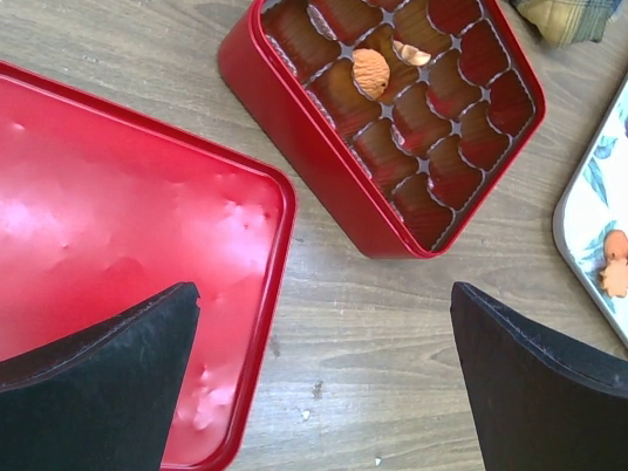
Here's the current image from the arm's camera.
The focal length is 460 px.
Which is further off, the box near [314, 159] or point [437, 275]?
point [437, 275]

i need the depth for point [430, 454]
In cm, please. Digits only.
34.4

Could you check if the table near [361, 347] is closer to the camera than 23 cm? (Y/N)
N.

